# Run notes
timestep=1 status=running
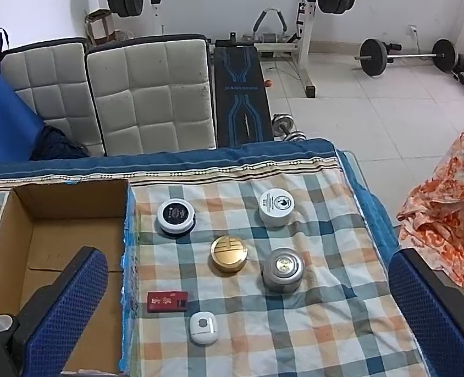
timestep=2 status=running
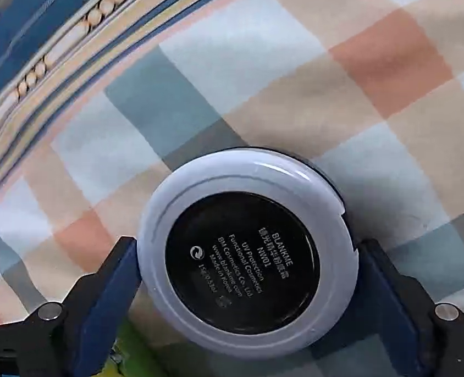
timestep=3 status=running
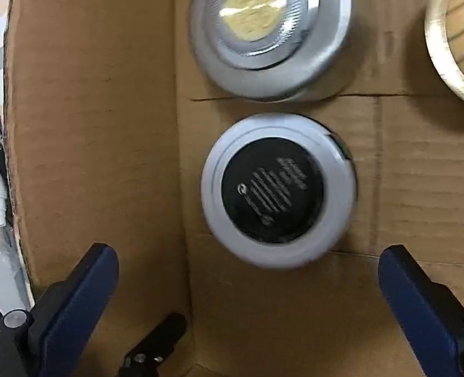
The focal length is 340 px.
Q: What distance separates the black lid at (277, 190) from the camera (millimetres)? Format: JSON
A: {"answer_mm": 161}
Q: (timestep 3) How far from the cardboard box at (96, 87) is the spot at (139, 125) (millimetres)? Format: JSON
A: {"answer_mm": 37}
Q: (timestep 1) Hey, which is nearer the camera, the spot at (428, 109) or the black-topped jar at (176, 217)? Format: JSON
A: {"answer": "black-topped jar at (176, 217)"}
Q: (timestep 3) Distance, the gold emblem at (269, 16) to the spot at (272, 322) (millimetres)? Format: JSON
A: {"answer_mm": 187}
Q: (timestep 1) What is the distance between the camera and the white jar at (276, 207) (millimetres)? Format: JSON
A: {"answer_mm": 689}
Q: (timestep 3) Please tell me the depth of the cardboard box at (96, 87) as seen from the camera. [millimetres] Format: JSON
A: {"answer_mm": 163}
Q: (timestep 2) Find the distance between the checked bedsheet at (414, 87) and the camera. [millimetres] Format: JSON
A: {"answer_mm": 101}
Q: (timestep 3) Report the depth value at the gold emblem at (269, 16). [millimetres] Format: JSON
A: {"answer_mm": 111}
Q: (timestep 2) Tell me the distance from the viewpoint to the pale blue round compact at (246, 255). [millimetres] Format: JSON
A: {"answer_mm": 104}
